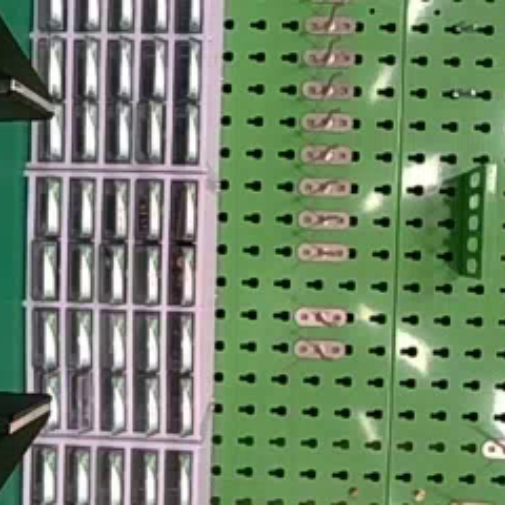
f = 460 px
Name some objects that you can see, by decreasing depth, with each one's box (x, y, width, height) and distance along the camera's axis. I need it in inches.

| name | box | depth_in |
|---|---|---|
| silver metal part | [295, 341, 50, 19] | 27.6 |
| silver metal part | [295, 307, 52, 21] | 27.5 |
| silver metal part | [297, 244, 52, 19] | 27.4 |
| silver metal part | [301, 145, 53, 21] | 27.4 |
| silver metal part | [299, 179, 55, 19] | 27.4 |
| silver metal part | [299, 210, 50, 19] | 27.4 |
| silver metal part | [303, 82, 53, 19] | 27.3 |
| silver metal part | [34, 309, 25, 61] | 21.8 |
| silver metal part | [67, 244, 28, 57] | 21.8 |
| silver metal part | [103, 179, 27, 61] | 21.7 |
| silver metal part | [36, 177, 25, 61] | 21.7 |
| silver metal part | [69, 179, 28, 61] | 21.7 |
| silver metal part | [101, 244, 25, 61] | 21.6 |
| silver metal part | [170, 181, 28, 61] | 21.6 |
| silver metal part | [74, 38, 29, 63] | 21.5 |
| silver metal part | [137, 179, 27, 63] | 21.5 |
| silver metal part | [38, 38, 27, 63] | 21.4 |
| silver metal part | [137, 101, 29, 63] | 21.2 |

